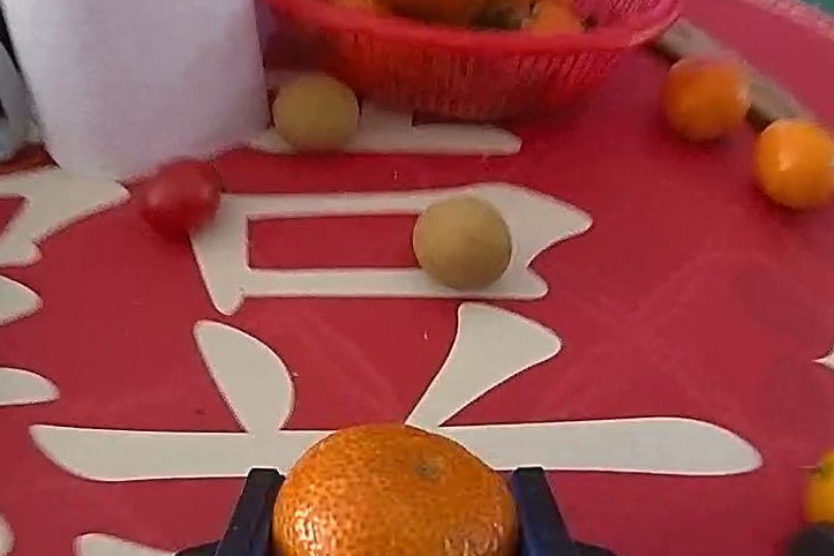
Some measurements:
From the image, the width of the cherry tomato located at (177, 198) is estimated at 0.025m.
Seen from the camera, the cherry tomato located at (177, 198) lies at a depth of 0.197m.
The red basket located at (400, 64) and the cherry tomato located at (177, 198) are 0.082m apart.
